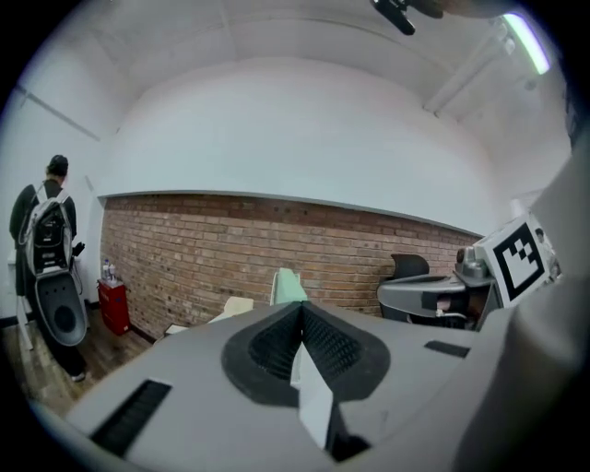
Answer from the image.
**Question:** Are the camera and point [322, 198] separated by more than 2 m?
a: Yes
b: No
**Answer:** b

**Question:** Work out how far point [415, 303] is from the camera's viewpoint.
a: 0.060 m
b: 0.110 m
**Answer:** b

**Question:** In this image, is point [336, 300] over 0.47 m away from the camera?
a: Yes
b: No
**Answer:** a

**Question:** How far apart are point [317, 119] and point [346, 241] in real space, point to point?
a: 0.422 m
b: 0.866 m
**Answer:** b

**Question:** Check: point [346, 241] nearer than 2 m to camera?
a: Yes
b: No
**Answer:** a

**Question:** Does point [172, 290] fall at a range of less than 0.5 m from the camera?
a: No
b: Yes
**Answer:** a

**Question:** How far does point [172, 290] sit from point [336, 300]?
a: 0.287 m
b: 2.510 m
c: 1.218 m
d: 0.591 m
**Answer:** c

